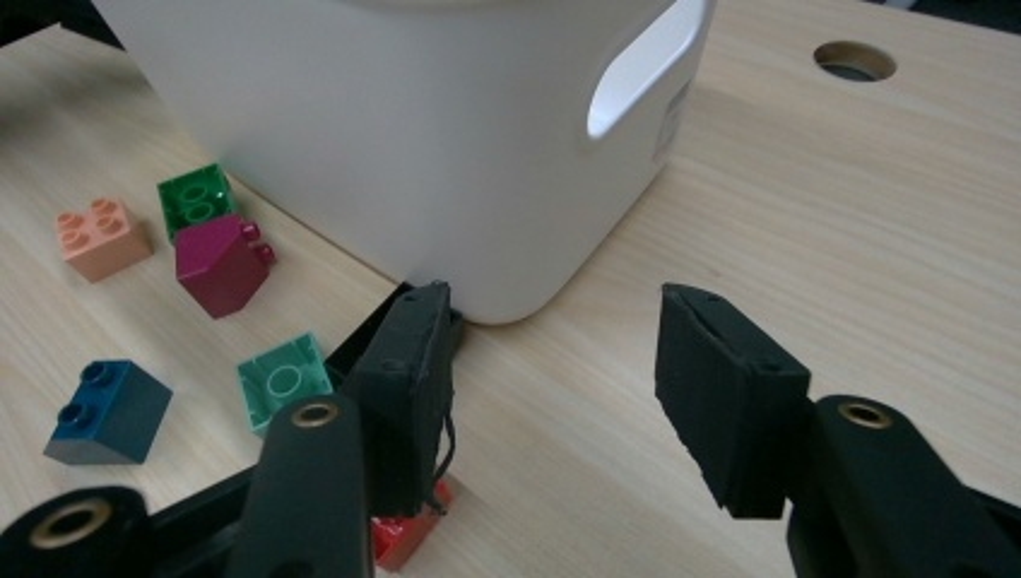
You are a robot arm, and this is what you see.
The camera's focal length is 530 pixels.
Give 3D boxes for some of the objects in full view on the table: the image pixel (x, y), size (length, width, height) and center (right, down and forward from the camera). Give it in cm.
dark blue toy block: [116, 410], [3.3, 2.6, 3.3], [-15.5, 4.9, 20.0] cm
red toy block: [222, 261], [3.4, 3.3, 3.1], [-13.0, -1.0, 24.3] cm

